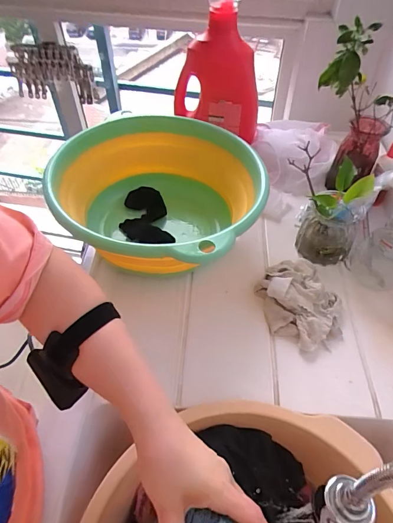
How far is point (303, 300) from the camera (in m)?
0.532
